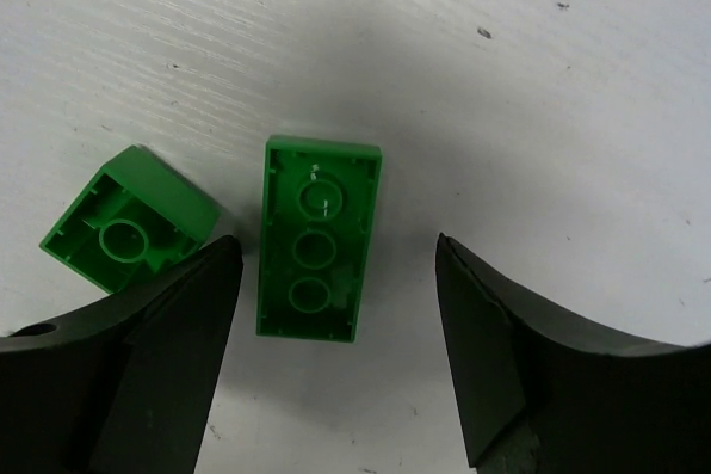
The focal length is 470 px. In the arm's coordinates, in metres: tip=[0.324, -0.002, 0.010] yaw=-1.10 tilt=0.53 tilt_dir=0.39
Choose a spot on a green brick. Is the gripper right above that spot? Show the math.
Green brick: at (140, 217)
Where the gripper would land: (337, 246)
Error right in the picture ≈ -0.054 m
Error up in the picture ≈ 0.017 m
Picture right, in the arm's axes = (cos(yaw), sin(yaw)) = (cos(-1.10), sin(-1.10)) = (0.454, -0.891)
Picture up, in the arm's axes = (-sin(yaw), cos(yaw)) = (0.891, 0.454)
Move = error right × picture right + error up × picture up = -0.054 × (0.454, -0.891) + 0.017 × (0.891, 0.454) = (-0.009, 0.056) m
Target = tip + move = (0.324, -0.002) + (-0.009, 0.056) = (0.315, 0.054) m
Distance to move = √((-0.009)² + 0.056²) = 0.057 m
Lined up (within 0.02 m)? 0.057 ≥ 0.02, so no
